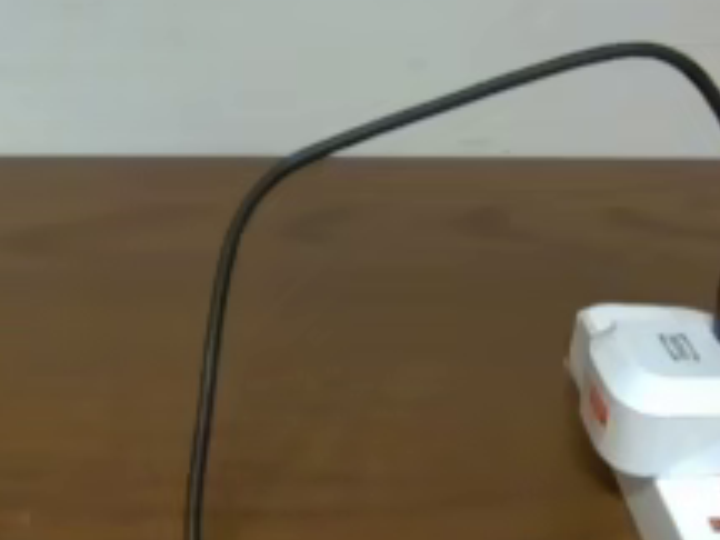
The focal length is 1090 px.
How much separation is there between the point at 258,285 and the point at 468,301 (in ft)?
0.307

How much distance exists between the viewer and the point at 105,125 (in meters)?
0.607

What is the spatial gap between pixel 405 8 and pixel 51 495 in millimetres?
342

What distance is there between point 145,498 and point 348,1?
324mm

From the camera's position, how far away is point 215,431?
39.1cm

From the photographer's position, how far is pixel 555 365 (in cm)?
44.1

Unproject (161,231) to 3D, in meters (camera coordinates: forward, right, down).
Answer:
(0.532, -0.100, -0.019)

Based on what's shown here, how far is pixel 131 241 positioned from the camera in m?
0.520

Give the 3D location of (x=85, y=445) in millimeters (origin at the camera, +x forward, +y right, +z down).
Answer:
(379, -100, 63)

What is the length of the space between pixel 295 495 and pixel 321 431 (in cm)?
3.7

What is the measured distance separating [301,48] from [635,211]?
0.641ft

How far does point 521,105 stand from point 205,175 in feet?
0.592

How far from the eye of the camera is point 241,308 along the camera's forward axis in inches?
18.51

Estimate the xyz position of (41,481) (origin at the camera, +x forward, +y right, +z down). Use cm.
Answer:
(35.9, -11.0, 7.3)

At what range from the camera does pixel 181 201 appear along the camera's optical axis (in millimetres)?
564

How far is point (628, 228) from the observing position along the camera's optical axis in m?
0.557

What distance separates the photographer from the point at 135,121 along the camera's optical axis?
60.7cm

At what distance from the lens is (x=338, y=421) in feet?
1.317
